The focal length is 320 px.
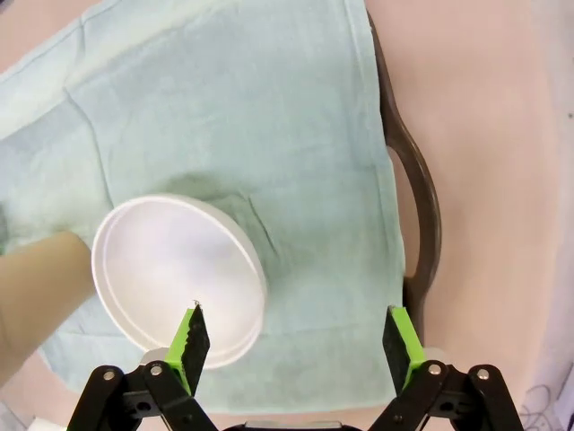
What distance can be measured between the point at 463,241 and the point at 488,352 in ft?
0.372

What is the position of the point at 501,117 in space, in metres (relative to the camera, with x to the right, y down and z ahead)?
(0.139, -0.068, 0.171)

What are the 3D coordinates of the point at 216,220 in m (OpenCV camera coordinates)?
(-0.036, -0.001, 0.163)

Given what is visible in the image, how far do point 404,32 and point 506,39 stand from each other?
73mm

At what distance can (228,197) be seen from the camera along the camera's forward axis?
207 mm

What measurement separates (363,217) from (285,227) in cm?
5.0

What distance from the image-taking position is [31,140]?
0.206 meters

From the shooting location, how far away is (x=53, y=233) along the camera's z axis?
0.241 metres

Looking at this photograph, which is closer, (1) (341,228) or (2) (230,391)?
(1) (341,228)

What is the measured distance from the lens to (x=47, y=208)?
233 millimetres

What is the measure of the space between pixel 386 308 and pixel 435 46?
0.173 m

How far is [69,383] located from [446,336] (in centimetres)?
40.3

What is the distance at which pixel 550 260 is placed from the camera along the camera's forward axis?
0.637ft

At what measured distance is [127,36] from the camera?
7.30 inches

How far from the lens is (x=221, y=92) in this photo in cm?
18.6

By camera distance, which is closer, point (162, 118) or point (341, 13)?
point (341, 13)

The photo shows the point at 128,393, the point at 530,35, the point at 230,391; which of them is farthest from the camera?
the point at 230,391

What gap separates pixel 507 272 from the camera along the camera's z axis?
203 mm

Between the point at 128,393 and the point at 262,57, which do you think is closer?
the point at 128,393

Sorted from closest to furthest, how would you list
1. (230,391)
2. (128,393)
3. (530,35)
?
(128,393), (530,35), (230,391)

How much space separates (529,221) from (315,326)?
17.6 centimetres

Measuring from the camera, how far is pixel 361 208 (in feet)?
0.643

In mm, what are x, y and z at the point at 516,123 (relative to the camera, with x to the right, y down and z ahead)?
(151, -65, 171)
